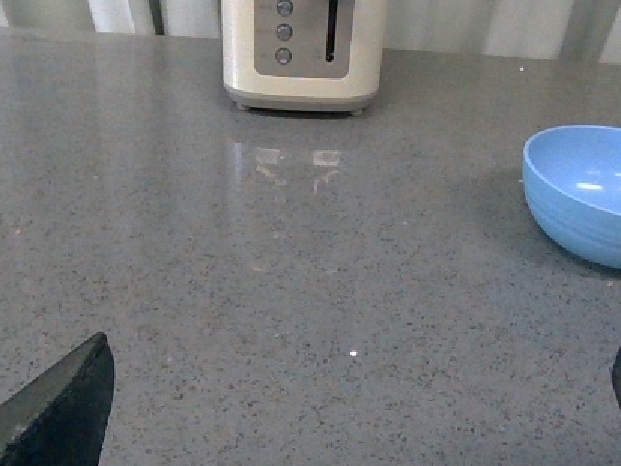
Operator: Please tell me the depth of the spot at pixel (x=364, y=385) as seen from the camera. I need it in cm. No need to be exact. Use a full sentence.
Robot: Relative to the camera, the spot at pixel (x=364, y=385) sits at a depth of 29 cm.
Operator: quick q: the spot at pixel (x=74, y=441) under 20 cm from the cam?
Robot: Yes
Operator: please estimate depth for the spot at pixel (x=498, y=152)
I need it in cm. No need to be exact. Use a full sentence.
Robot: From where the picture was taken, the spot at pixel (x=498, y=152) is about 53 cm away.
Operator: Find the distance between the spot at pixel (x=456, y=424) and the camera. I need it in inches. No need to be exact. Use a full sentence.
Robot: In camera coordinates, the spot at pixel (x=456, y=424) has a depth of 11 in.
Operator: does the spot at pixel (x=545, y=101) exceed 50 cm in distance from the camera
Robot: Yes
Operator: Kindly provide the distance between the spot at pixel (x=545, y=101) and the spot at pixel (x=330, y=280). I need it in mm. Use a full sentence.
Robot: Taking depth into account, the spot at pixel (x=545, y=101) and the spot at pixel (x=330, y=280) are 415 mm apart.
